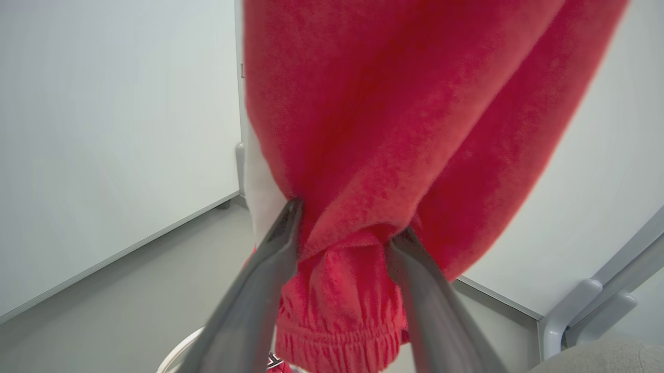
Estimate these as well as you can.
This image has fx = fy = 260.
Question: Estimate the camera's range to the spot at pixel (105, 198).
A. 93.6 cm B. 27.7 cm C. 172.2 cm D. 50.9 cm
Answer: D. 50.9 cm

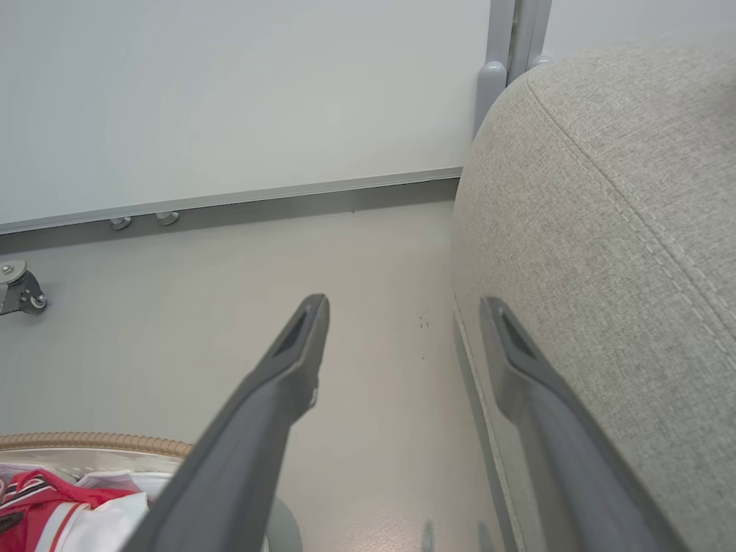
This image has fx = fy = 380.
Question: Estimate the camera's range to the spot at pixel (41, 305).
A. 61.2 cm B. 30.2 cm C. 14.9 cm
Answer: A. 61.2 cm

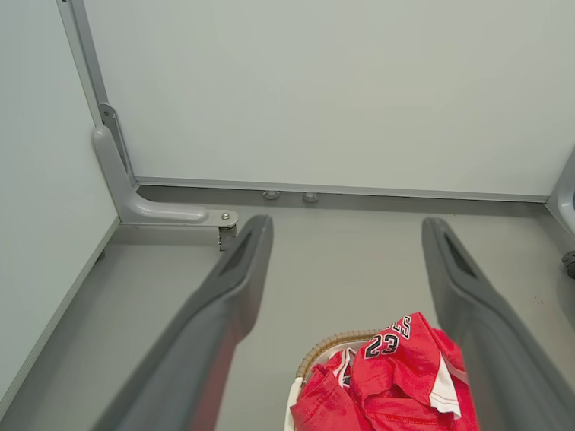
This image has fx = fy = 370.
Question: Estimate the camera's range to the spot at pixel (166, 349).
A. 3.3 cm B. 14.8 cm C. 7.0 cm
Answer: C. 7.0 cm

